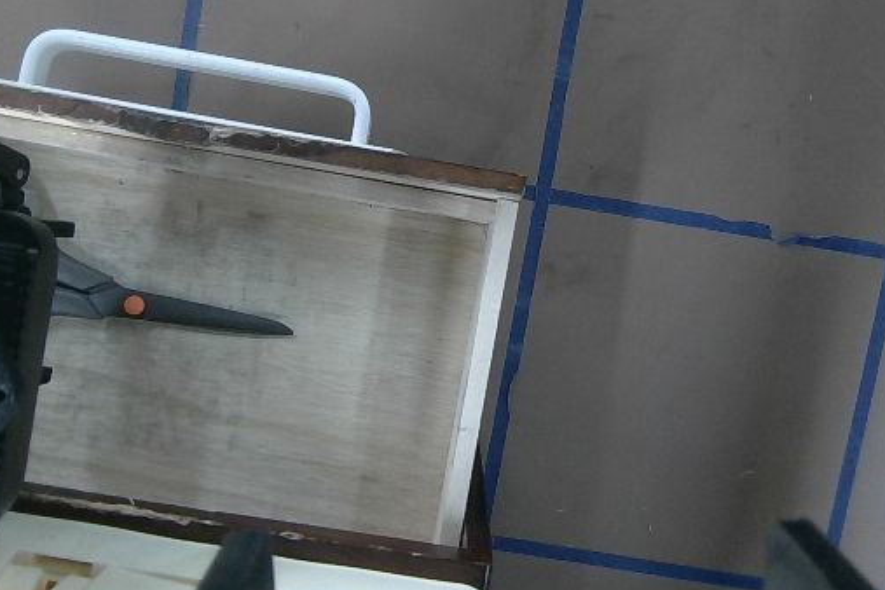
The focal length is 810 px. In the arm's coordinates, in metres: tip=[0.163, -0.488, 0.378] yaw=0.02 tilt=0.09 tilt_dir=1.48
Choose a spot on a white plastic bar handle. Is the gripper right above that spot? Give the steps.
White plastic bar handle: pixel (49, 44)
Spot straight below the gripper: (480, 364)
Gap right in the image ≈ -0.198 m
Gap up in the image ≈ 0.154 m
Image right, in the arm's axes = (cos(yaw), sin(yaw)) = (cos(0.02), sin(0.02)) = (1.000, 0.020)
Image up, in the arm's axes = (-sin(yaw), cos(yaw)) = (-0.020, 1.000)
Move = gap right × image right + gap up × image up = -0.198 × (1.000, 0.020) + 0.154 × (-0.020, 1.000) = (-0.201, 0.150) m
New position = tip + move = (0.163, -0.488) + (-0.201, 0.150) = (-0.038, -0.338) m
Length of the move = √((-0.201)² + 0.150²) = 0.251 m
Lined up (within 0.02 m)? 0.251 ≥ 0.02, so no
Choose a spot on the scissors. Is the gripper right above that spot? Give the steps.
Scissors: pixel (88, 295)
Spot straight below the gripper: (480, 364)
Gap right in the image ≈ -0.195 m
Gap up in the image ≈ 0.033 m
Image right, in the arm's axes = (cos(yaw), sin(yaw)) = (cos(0.02), sin(0.02)) = (1.000, 0.020)
Image up, in the arm's axes = (-sin(yaw), cos(yaw)) = (-0.020, 1.000)
Move = gap right × image right + gap up × image up = -0.195 × (1.000, 0.020) + 0.033 × (-0.020, 1.000) = (-0.196, 0.029) m
New position = tip + move = (0.163, -0.488) + (-0.196, 0.029) = (-0.033, -0.459) m
Length of the move = √((-0.196)² + 0.029²) = 0.198 m
Lined up (within 0.02 m)? 0.198 ≥ 0.02, so no
